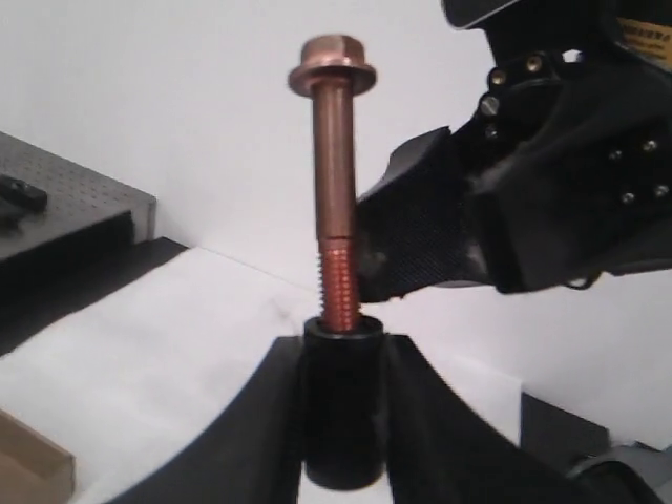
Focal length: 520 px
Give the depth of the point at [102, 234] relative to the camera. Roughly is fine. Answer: Its depth is about 33 inches.
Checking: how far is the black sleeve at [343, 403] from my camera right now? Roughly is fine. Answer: Approximately 4 inches.
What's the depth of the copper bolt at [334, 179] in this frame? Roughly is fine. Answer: The camera is 4 inches from the copper bolt at [334, 179].
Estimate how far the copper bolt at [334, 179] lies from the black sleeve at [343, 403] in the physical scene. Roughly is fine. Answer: Around 2 inches.
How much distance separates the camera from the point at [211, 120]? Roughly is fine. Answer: Maybe 33 inches.
